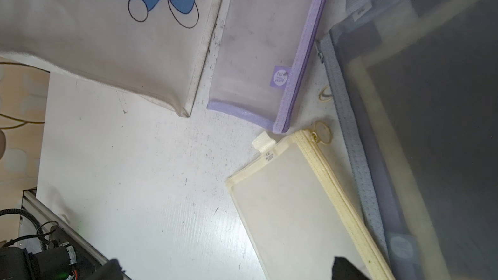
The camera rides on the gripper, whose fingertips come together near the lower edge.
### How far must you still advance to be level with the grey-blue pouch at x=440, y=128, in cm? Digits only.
7.1

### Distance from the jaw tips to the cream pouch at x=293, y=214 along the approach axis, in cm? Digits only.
11.2

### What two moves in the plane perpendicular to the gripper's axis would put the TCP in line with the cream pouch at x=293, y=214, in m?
right 0.073, down 0.070

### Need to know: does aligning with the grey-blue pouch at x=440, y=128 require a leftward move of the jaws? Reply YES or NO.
NO

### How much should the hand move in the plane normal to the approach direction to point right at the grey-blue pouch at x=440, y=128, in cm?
right 14.3, up 3.7

